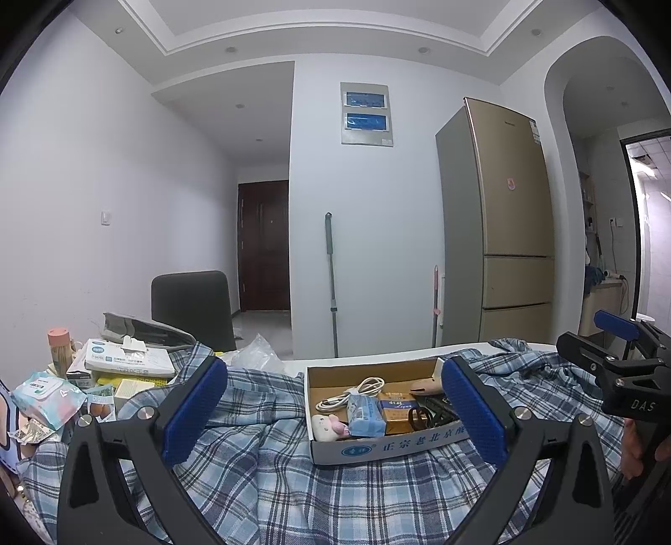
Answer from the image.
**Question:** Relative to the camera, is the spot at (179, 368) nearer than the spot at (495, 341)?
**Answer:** yes

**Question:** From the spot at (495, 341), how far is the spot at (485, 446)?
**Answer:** 2.1ft

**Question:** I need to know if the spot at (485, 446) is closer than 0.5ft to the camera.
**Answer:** yes

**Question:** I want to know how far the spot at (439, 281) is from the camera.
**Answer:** 5.0ft

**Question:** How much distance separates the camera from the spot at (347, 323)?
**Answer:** 5.0ft

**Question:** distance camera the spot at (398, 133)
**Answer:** 4.7ft

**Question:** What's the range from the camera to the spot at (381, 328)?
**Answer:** 5.1ft

